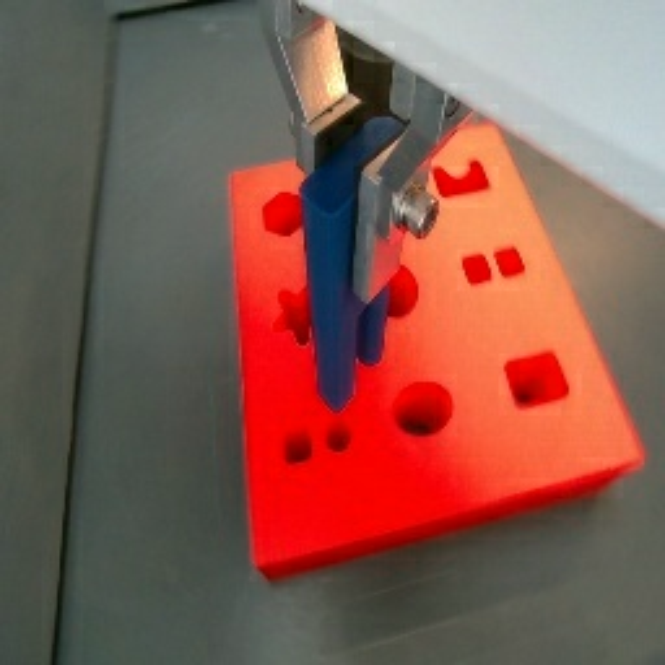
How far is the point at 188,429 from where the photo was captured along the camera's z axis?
0.984 feet

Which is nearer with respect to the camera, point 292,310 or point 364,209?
point 364,209

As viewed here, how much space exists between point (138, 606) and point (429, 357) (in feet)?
0.721

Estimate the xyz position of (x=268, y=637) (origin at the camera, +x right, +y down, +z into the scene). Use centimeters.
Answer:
(-3.4, 13.9, 24.7)

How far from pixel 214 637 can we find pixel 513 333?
0.782ft

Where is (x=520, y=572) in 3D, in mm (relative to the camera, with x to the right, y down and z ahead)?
(125, 113, 257)

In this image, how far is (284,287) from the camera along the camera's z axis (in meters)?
0.287

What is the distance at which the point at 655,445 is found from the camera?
0.286 meters

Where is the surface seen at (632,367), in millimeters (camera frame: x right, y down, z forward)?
(237, 19, 310)

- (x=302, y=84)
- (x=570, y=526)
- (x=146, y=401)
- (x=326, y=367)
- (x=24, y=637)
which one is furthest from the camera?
(x=146, y=401)

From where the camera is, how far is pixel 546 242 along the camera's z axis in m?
0.296

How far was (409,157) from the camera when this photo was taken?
0.104 meters

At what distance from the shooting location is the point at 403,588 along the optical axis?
255 mm

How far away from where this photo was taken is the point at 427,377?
0.842 feet

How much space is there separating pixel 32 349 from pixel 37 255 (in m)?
0.063

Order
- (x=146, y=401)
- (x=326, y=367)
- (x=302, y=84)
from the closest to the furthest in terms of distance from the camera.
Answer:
1. (x=302, y=84)
2. (x=326, y=367)
3. (x=146, y=401)

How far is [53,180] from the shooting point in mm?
356

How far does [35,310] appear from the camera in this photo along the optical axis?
0.994 feet

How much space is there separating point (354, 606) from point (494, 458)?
4.32 inches

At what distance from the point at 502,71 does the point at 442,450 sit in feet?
0.648
